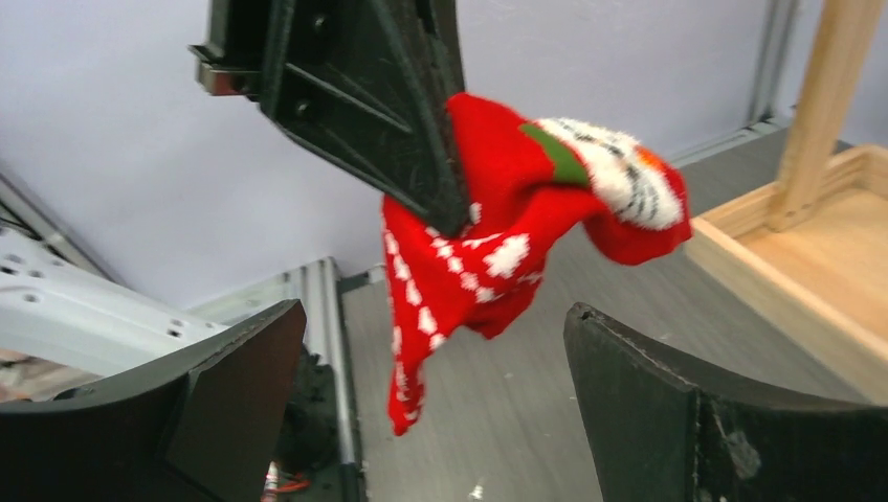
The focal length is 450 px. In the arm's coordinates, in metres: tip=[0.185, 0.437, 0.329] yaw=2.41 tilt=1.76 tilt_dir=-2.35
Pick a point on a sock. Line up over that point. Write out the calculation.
Sock: pixel (471, 261)
Where the gripper would land: (431, 316)
Error right in the picture ≈ 0.017 m
Error up in the picture ≈ 0.003 m
Picture right, in the arm's axes = (cos(yaw), sin(yaw)) = (cos(2.41), sin(2.41)) = (-0.744, 0.668)
Picture up, in the arm's axes = (-sin(yaw), cos(yaw)) = (-0.668, -0.744)
Move = error right × picture right + error up × picture up = 0.017 × (-0.744, 0.668) + 0.003 × (-0.668, -0.744) = (-0.015, 0.009) m
New position = tip + move = (0.185, 0.437) + (-0.015, 0.009) = (0.170, 0.446) m
Distance to move = √((-0.015)² + 0.009²) = 0.017 m
Lined up before moving (within 0.02 m)? 0.017 < 0.02, so yes
